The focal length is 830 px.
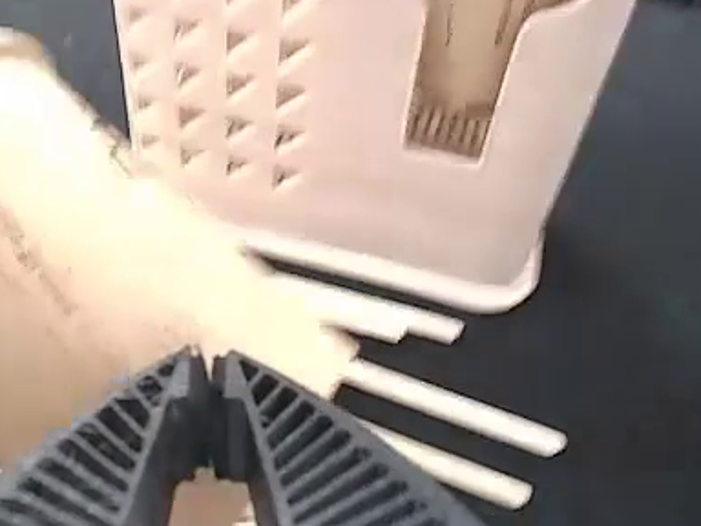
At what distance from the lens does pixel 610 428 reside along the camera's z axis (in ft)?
0.781

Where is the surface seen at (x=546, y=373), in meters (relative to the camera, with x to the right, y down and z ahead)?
(0.056, 0.032, 0.248)

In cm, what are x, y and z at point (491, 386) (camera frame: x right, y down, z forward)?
(4.0, 3.5, 24.4)

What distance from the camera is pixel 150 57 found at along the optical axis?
250mm

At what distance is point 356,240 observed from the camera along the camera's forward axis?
27.4 centimetres

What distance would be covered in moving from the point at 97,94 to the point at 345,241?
0.428ft

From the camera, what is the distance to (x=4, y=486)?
3.71 inches

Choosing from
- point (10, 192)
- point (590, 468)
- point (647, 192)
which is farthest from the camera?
point (647, 192)

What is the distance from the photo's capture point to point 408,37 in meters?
0.223

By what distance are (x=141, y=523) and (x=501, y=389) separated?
0.159m

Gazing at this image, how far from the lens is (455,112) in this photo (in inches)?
9.44

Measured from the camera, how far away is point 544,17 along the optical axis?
0.694 feet

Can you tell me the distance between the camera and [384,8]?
0.716 ft

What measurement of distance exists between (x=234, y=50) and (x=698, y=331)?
16.2cm

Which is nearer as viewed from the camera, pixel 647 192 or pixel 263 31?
pixel 263 31

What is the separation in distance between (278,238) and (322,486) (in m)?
0.184

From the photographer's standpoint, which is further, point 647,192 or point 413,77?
point 647,192

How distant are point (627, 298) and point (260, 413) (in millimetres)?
181

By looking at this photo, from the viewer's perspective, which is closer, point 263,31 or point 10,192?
point 10,192

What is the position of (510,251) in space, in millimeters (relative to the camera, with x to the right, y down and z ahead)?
(49, -4, 265)

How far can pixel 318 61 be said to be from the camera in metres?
0.235

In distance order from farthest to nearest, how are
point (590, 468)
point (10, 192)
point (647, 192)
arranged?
1. point (647, 192)
2. point (590, 468)
3. point (10, 192)

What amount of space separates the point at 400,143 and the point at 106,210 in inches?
4.43
